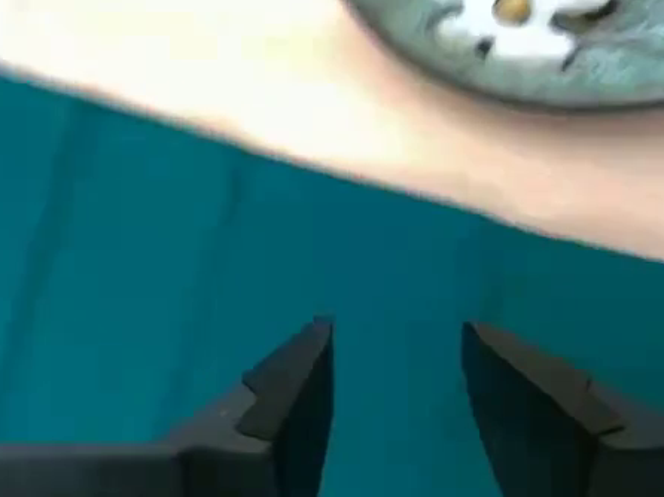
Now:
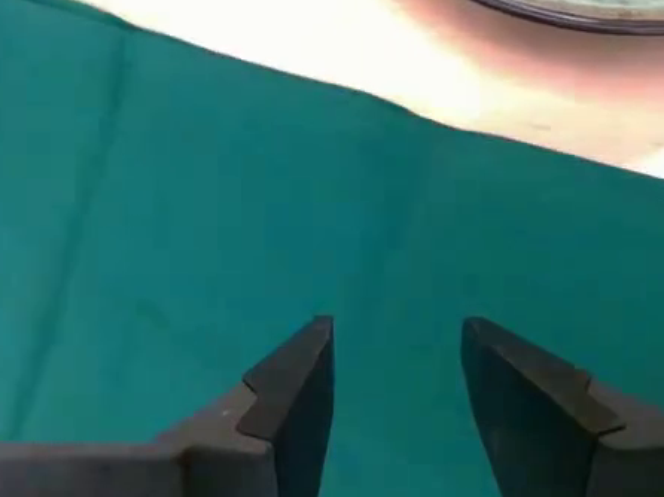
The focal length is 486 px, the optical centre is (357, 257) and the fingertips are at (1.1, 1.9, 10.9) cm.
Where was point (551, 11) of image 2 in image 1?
[539, 99]
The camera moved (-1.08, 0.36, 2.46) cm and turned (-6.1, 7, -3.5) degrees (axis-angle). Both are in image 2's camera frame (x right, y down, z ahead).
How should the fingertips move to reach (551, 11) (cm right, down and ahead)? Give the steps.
In image 1: (539, 99)
Lens distortion: small
Corrected for the turn = (539, 99) rotated by (6.1, -7, 3.5) degrees = (490, 57)
Parallax in x = 490 - 551 = -61 px
Pixels from centre = 490 - 357 = 133 px
Depth = (focal length × move right - pixels from centre × move ahead) / parallax = (486 × (-1.08) - 133 × 2.46) / (-61) = (-524.88 - 327.18) / (-61) = -852.06 / (-61) = 14.0 cm
Right of the camera ≈ 5.7 cm
Down from the camera ≈ -7.2 cm
Offset = (right, down, depth) - fingertips = (5.7, -7.2, 14.0) - (1.1, 1.9, 10.9) = (4.6, -9.1, 3.1) cm
Is that point where the fingertips would close? no
